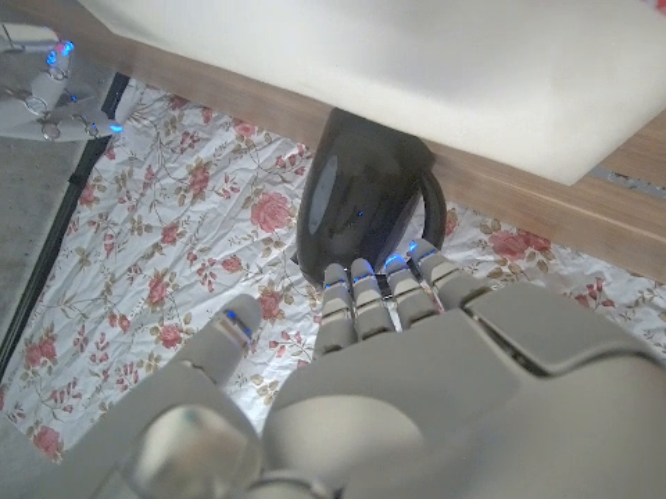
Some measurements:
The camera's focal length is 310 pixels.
Could you estimate how far the spot at [261, 265] is from the camera? Tell me briefly.
About 65.3 cm.
Compare the depth of the spot at [489, 214] and the spot at [358, 222]; which is closer to the camera? Tell me briefly.
Looks like the spot at [358, 222].
Figure out whether the spot at [275, 294] or the spot at [175, 241] is nearer the camera. Tell me briefly.
The spot at [275, 294] is the nearer one.
How far off is the spot at [527, 53] from whoever took this picture? Tell me briefly.
Looks like 16.7 cm.
The spot at [226, 147]: less than 95 cm from camera? Answer yes or no.
Yes
